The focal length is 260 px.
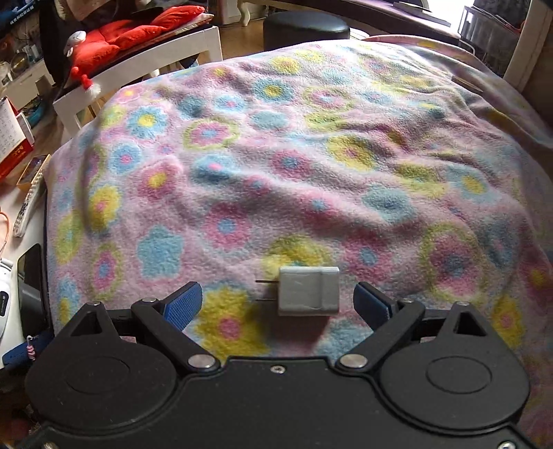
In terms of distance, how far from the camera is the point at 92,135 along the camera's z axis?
28.6 cm

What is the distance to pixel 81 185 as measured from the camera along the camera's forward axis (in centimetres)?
25.2

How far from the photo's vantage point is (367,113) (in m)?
0.299

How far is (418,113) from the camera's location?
285 mm

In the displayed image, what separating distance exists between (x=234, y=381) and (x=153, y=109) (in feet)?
1.206

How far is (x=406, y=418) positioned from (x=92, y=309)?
108 millimetres

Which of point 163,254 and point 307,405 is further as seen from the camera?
point 163,254

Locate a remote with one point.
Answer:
(27, 207)

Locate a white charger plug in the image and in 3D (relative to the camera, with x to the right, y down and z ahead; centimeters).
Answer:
(307, 292), at (1.8, 4.2, 15.7)

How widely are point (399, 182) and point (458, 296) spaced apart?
0.121 m

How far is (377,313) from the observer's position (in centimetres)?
10.7

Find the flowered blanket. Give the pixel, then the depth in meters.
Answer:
(311,155), 0.242 meters

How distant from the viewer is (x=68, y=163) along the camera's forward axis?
0.281 metres

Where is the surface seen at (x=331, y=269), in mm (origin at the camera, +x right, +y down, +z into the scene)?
(34, 29, 162)

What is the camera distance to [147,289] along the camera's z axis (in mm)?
174

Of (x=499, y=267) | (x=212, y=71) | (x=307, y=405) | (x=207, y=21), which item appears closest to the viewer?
(x=307, y=405)

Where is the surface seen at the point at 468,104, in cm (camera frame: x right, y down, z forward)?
(32.7, -20.9, 32.1)

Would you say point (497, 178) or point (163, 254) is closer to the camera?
point (163, 254)

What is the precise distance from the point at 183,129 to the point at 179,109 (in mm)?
54

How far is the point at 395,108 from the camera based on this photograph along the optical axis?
0.981ft

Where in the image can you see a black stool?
[304,29]
